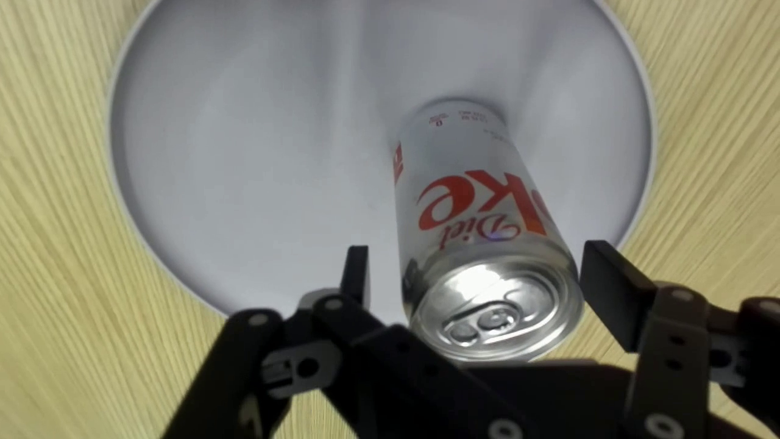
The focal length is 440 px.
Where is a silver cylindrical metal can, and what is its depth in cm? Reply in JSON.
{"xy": [489, 285], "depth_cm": 13.1}
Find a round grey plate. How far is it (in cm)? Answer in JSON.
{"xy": [269, 87], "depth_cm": 20.0}
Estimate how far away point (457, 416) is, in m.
0.071
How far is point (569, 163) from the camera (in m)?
0.223
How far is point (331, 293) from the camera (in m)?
0.120
